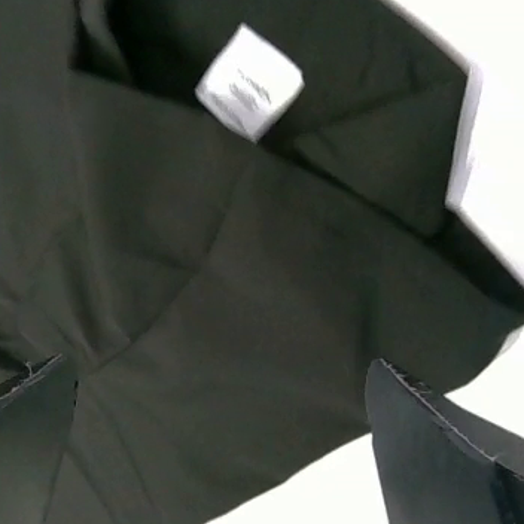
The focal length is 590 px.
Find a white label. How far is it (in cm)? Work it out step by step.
Position in the image: (252, 82)
Opposite edges: (221, 123), (277, 49)
Span in pixels = sqrt((277 - 221)^2 + (123 - 49)^2) = 93 px
Real span ≈ 3.6 cm
Depth = focal length * real span / span in pixels = 590 * 3.6 / 93 = 22.8 cm
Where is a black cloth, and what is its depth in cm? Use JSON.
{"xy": [21, 194], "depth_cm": 31.9}
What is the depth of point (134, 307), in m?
0.281
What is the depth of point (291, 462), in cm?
26.9
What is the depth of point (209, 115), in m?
0.239
